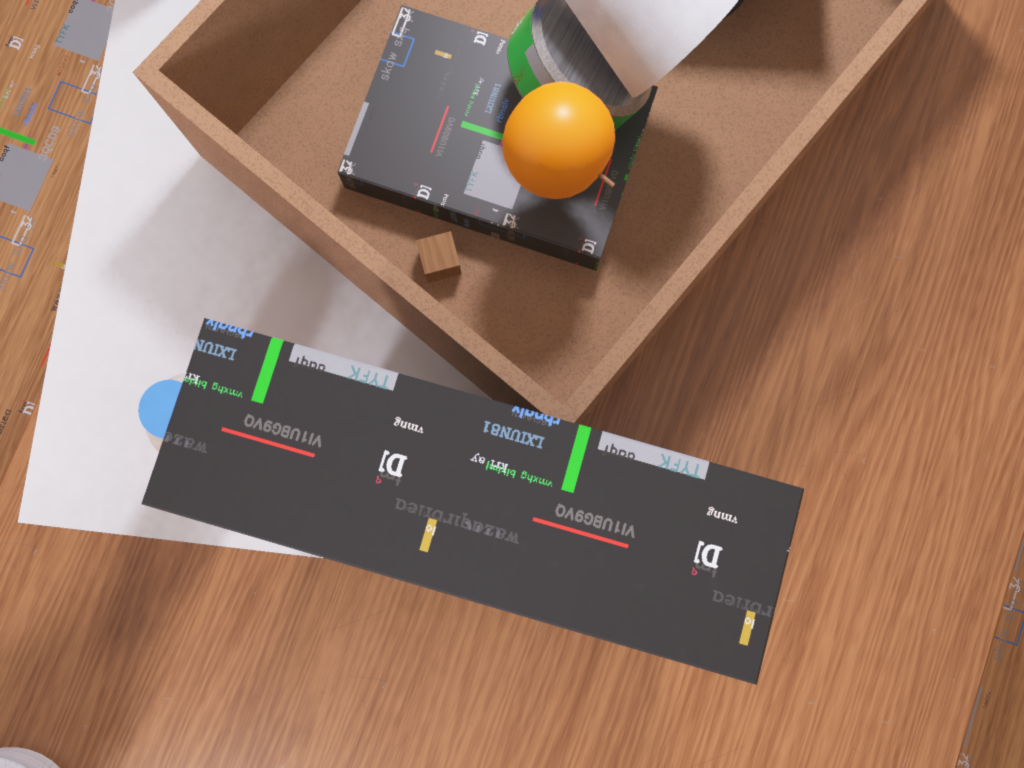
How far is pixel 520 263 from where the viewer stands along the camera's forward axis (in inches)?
25.50

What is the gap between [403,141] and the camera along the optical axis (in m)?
0.630

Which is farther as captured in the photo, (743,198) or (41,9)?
(41,9)

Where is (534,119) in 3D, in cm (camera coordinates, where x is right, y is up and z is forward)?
(1.2, 13.6, 52.6)

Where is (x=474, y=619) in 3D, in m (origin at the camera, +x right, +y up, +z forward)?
(-0.023, -0.143, 0.618)

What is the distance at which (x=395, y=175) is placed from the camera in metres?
0.626

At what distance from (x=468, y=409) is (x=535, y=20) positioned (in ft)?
1.057

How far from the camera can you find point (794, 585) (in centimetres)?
62.1

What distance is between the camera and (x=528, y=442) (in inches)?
12.80

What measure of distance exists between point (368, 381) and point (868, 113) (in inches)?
18.61

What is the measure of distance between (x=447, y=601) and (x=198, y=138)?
0.309 meters

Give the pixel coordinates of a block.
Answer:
(439,257)

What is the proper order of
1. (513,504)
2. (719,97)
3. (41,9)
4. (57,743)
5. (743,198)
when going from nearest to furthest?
(513,504) → (743,198) → (57,743) → (719,97) → (41,9)

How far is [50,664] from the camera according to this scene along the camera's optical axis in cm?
61.4

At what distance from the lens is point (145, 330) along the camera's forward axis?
0.644 metres

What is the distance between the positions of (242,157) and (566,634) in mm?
332

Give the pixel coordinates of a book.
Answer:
(455, 143)

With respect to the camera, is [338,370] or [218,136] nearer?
[338,370]

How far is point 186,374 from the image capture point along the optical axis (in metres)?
0.329
